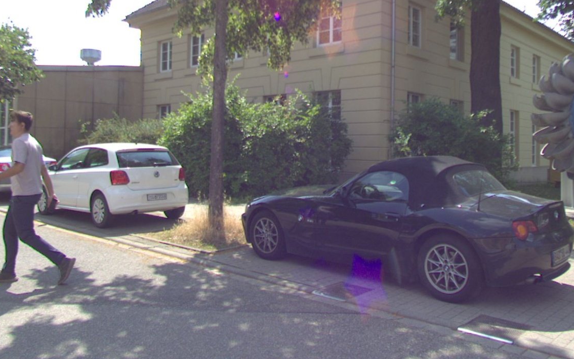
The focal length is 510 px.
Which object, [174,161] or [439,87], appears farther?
[439,87]

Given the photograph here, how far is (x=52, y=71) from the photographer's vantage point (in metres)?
22.8

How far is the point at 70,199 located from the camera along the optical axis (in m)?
5.88

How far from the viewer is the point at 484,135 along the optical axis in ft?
39.9

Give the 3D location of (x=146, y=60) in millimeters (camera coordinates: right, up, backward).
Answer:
(-7201, 5933, -25849)

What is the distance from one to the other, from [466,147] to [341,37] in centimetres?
669

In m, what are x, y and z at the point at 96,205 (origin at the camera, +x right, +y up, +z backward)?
(-3.27, -0.43, -8.88)

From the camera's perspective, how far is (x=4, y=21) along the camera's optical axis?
61.9 ft

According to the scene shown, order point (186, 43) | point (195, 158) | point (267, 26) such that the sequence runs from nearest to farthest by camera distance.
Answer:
point (267, 26) → point (195, 158) → point (186, 43)

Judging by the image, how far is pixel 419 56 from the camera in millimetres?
17951

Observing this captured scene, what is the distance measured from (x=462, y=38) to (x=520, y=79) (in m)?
6.64

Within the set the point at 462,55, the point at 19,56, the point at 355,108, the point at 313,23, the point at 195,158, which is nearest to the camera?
the point at 313,23

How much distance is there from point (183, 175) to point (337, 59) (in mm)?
9488

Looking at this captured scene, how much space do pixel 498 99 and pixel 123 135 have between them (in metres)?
13.3

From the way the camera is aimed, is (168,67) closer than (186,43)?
No

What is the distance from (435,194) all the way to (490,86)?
43.3ft

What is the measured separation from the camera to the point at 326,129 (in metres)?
14.6

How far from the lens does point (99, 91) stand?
24.5 metres

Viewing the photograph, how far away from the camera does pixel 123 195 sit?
8666 millimetres

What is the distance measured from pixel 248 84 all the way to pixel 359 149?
604 centimetres

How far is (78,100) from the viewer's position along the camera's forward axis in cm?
2383

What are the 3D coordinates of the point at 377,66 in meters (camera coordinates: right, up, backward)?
(2.92, 3.53, -16.27)

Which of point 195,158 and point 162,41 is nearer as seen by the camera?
point 195,158
